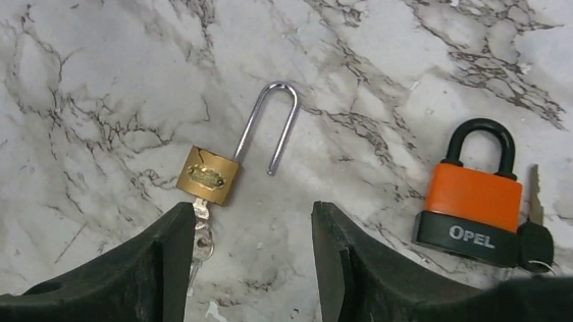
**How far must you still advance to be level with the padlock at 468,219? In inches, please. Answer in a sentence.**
That'd be 0.6 in.

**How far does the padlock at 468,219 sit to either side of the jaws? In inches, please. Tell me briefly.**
Approximately 3.9 in to the right.

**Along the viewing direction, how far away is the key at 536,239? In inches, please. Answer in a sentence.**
It's roughly 7.5 in from the lens.

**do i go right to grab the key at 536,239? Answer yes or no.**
Yes

